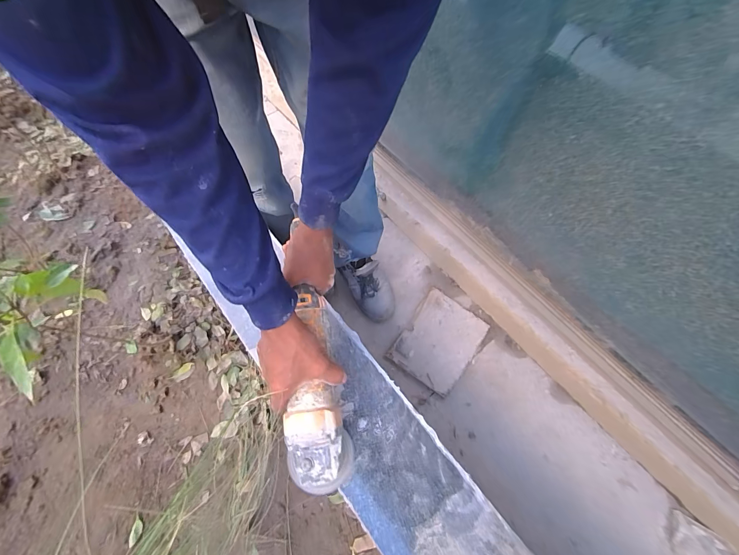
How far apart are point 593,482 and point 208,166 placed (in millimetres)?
1006

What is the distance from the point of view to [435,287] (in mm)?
972

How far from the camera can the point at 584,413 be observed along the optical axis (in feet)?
2.714

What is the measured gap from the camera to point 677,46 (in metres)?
0.364

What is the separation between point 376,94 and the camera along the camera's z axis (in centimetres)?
30.2

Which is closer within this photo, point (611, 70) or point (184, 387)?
point (611, 70)

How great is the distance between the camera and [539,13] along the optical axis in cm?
45.4

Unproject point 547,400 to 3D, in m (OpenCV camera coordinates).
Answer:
(0.465, 0.320, 0.852)

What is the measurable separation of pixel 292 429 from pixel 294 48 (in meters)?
0.510

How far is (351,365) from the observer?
0.525m

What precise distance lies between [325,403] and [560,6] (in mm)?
604

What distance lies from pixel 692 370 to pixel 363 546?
648 millimetres

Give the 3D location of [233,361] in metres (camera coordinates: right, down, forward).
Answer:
(-0.259, 0.160, 0.619)

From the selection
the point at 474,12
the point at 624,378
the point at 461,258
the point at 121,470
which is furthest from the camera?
the point at 461,258

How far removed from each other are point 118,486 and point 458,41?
3.108 ft

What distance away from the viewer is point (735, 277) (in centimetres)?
45.0

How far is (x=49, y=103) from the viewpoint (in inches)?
8.80

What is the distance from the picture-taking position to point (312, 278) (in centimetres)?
45.0

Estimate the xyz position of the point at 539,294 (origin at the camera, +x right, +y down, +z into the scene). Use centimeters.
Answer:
(41.1, 4.0, 79.0)

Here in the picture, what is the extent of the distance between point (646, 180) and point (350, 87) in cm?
45.3

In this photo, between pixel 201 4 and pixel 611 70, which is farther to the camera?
pixel 611 70

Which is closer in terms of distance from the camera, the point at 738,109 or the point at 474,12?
the point at 738,109

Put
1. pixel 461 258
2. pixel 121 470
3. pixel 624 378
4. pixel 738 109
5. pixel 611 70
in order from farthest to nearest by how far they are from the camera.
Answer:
pixel 461 258 > pixel 624 378 > pixel 121 470 > pixel 611 70 > pixel 738 109
